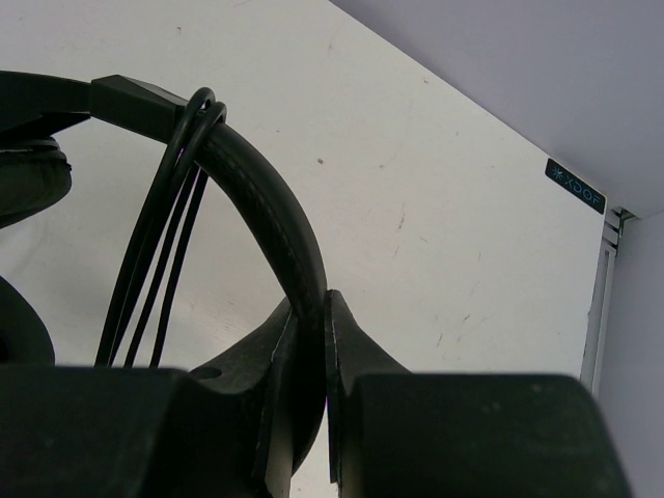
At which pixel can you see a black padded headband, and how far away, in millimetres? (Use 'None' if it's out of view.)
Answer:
[259, 196], 105 mm
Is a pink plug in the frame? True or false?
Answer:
false
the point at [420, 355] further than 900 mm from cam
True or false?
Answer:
false
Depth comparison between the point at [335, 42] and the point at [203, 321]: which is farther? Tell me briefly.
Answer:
The point at [335, 42] is deeper.
